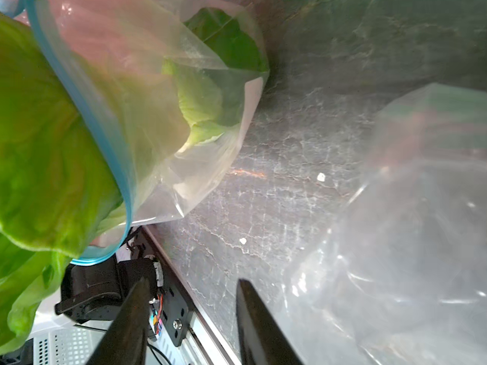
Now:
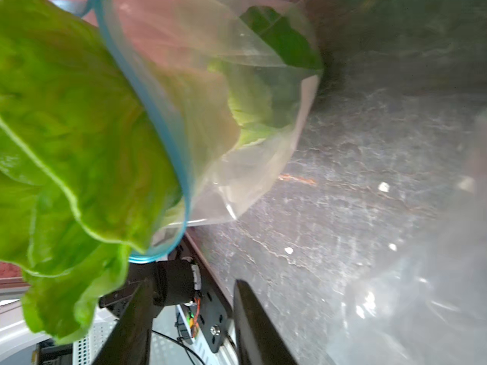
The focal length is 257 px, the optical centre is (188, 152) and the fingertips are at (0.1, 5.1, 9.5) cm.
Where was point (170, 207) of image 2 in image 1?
[114, 209]
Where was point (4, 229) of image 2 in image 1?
out of view
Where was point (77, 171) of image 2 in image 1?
out of view
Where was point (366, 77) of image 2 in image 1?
[306, 77]
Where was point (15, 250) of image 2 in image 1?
out of view
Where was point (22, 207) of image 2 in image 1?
out of view
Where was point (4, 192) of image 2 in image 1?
out of view
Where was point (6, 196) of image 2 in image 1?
out of view
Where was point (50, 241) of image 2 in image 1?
out of view
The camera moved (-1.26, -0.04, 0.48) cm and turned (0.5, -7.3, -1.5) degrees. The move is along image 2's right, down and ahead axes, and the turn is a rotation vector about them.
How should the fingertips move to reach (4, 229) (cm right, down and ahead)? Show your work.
Same point in image 1: out of view, so can't triangulate
Depth ≈ 9.5 cm
Right of the camera = (x - centre x) · depth / focal length = (4 - 188) · 9.5 / 257 = -6.8 cm
Down from the camera = (y - centre y) · depth / focal length = (229 - 152) · 9.5 / 257 = 2.8 cm
From the fingertips = (right, down, depth) - fingertips = (-6.8, 2.8, 9.5) - (0.1, 5.1, 9.5) = (-6.9, -2.3, 0.0) cm
If I closed now, would that point be between the fingertips? no
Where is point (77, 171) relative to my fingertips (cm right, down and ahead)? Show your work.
Same point in image 1: out of view, so can't triangulate
Depth ≈ 8.3 cm
Right of the camera = (x - centre x) · depth / focal length = (77 - 188) · 8.3 / 257 = -3.6 cm
Down from the camera = (y - centre y) · depth / focal length = (171 - 152) · 8.3 / 257 = 0.6 cm
From the fingertips = (right, down, depth) - fingertips = (-3.6, 0.6, 8.3) - (0.1, 5.1, 9.5) = (-3.7, -4.5, -1.2) cm
If I closed now, would that point be between the fingertips? no
